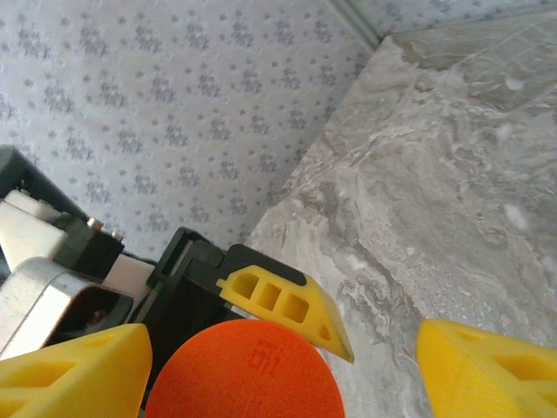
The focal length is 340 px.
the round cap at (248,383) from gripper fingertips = 1.6 centimetres
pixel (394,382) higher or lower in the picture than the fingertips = lower
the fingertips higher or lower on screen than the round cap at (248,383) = higher
